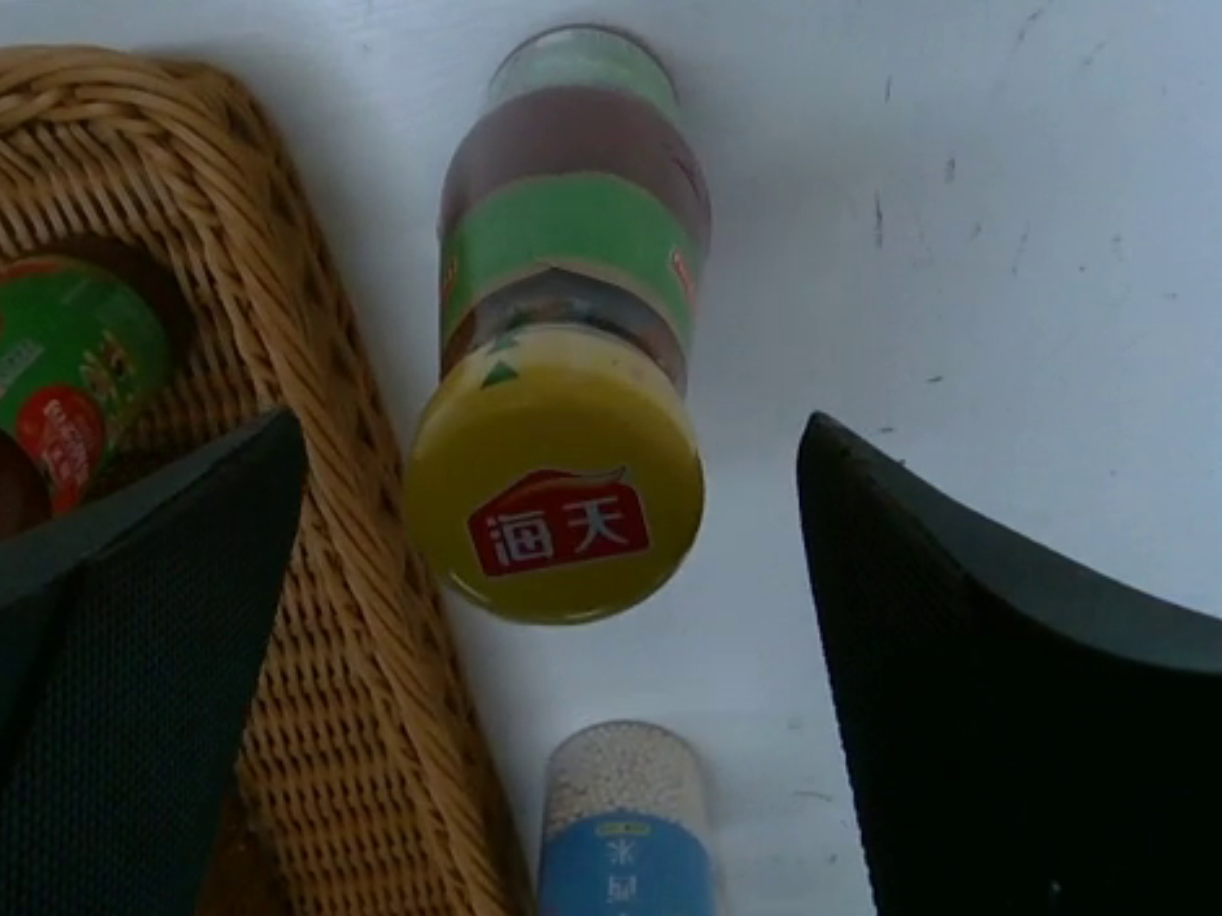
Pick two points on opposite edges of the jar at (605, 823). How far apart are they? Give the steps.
Actual size ≈ 5.6 cm
Endpoints: (543, 823), (706, 823)
Apparent size = 706 - 543 = 163 px
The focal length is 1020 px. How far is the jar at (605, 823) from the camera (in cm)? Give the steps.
Distance = focal length * actual size / apparent size = 1020 * 5.6 / 163 = 35.0 cm
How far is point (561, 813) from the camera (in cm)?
34.9
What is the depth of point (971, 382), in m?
0.314
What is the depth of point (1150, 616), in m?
0.078
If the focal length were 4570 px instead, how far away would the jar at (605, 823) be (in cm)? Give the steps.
Distance = focal length * actual size / apparent size = 4570 * 5.6 / 163 = 157.0 cm
